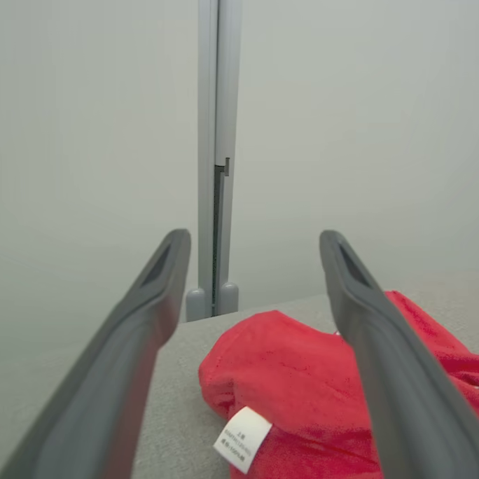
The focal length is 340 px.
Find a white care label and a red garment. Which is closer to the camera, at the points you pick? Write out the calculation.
White care label: pixel (246, 431), depth ≈ 20.5 cm
Red garment: pixel (276, 369), depth ≈ 22.8 cm
Compare the depths: 20.5 < 22.8
Answer: white care label
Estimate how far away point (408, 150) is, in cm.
77.9
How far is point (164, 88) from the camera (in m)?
0.54
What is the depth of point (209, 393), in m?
0.25
